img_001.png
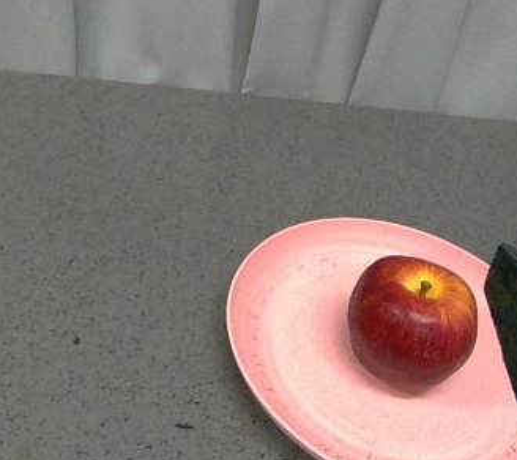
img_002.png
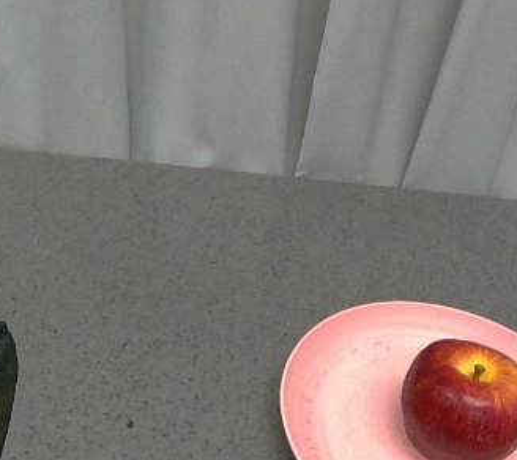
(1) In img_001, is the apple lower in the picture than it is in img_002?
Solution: no
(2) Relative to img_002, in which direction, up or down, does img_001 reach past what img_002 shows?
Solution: down
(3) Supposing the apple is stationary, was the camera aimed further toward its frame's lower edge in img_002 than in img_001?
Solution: no
